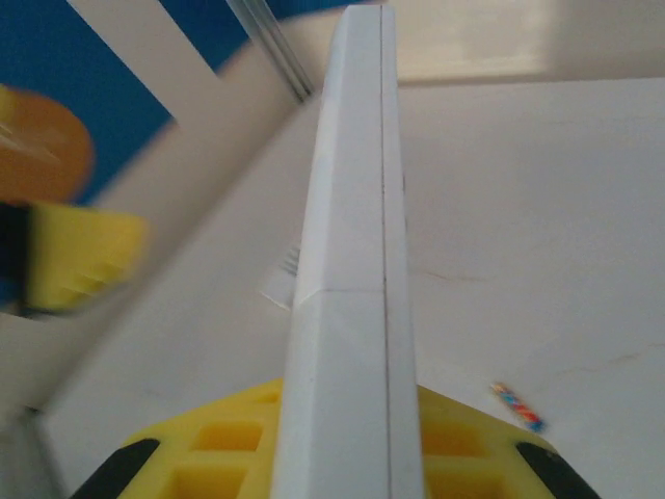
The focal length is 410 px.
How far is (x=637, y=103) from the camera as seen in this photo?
407mm

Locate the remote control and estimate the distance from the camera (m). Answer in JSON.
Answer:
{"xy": [347, 207], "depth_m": 0.060}

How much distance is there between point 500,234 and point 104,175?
1.883 feet

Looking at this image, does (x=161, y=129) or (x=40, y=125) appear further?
(x=161, y=129)

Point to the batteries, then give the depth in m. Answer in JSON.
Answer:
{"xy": [517, 404], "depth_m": 0.298}

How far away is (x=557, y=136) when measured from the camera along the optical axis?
43.2 centimetres

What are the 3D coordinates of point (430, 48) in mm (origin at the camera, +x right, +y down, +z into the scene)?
(143, -288, 581)

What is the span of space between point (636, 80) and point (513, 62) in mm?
142

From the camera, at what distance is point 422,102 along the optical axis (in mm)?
591

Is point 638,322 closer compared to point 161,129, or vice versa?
point 638,322

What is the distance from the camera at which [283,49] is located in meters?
0.76

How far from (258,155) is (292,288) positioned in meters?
0.41

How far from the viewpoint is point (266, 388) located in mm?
83

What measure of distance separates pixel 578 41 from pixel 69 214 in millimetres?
527

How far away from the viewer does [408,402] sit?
0.146ft

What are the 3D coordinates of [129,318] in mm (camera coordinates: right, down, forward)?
(-308, 106, 622)

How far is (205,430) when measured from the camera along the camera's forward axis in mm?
68

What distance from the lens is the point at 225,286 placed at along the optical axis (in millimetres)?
553

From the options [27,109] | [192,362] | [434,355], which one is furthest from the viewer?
[27,109]
